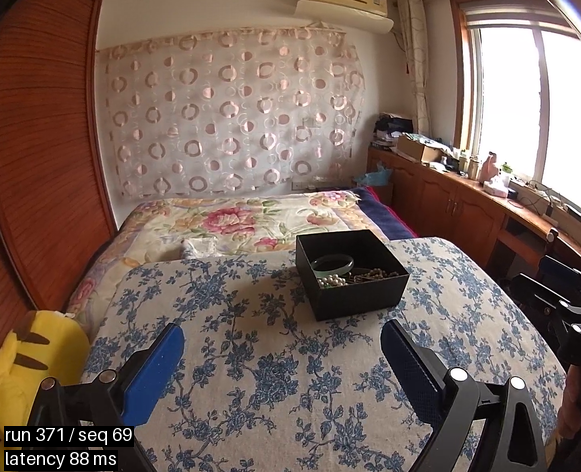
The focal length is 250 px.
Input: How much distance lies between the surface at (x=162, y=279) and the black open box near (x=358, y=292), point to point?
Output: About 11.8 in.
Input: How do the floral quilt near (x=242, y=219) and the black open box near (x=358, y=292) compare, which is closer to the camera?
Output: The black open box.
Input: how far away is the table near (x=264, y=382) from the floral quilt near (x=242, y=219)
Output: About 41.2 in.
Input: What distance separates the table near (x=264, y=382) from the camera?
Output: About 8.7 in.
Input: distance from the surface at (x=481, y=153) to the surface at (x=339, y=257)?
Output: About 77.2 in.
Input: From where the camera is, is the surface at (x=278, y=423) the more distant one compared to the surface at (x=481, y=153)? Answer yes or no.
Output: No.
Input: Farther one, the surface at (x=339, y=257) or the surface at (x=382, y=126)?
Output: The surface at (x=382, y=126).
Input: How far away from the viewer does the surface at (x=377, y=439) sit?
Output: About 6.3 in.
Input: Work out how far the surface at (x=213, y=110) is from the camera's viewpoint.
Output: About 69.3 in.
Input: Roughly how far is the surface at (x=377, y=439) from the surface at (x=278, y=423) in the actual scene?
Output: About 3.8 in.
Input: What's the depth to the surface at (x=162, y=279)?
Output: About 14.2 in.
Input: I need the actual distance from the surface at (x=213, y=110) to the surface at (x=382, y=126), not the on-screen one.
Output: About 59.0 in.
